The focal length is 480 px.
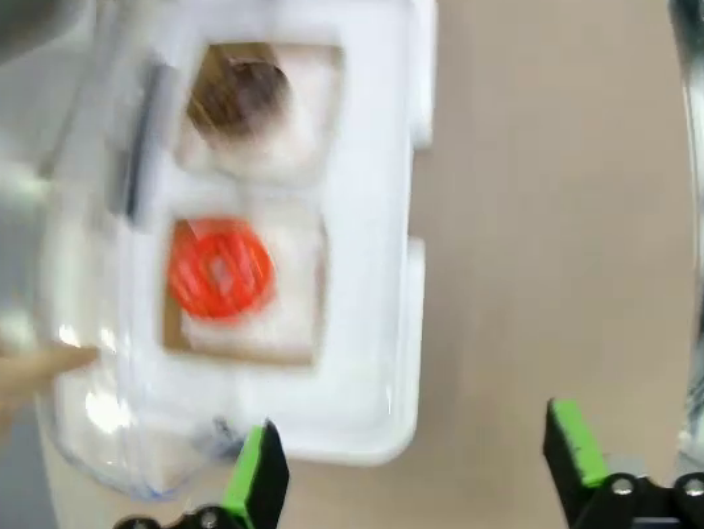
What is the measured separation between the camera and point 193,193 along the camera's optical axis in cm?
41.2

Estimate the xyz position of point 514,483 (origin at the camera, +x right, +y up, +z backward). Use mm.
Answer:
(142, -191, -372)

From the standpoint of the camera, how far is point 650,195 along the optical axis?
0.35 m

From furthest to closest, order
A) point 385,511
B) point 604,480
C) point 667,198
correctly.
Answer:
point 385,511
point 667,198
point 604,480

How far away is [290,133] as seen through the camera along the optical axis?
38.8 cm

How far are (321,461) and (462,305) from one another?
0.18 m

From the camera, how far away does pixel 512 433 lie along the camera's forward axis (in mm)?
372

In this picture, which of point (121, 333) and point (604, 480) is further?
point (121, 333)

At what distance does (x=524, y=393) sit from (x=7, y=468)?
2.21m

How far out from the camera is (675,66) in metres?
0.35

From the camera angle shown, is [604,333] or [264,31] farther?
[264,31]

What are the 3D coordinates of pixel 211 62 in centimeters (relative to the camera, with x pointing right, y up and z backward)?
(-12.6, 18.1, -39.1)

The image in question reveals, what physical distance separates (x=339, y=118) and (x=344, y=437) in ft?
0.88

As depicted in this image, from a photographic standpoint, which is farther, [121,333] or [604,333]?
[121,333]

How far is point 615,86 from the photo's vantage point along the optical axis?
1.179ft

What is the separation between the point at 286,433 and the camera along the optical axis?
1.265 feet

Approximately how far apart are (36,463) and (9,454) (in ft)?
0.65

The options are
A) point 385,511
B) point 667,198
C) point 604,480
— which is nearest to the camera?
point 604,480

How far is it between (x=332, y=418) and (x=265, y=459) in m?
0.27

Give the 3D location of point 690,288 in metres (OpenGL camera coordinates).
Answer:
(0.296, -0.018, -0.346)

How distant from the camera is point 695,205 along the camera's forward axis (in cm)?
34.5

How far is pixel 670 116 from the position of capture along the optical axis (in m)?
0.35

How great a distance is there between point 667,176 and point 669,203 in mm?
25
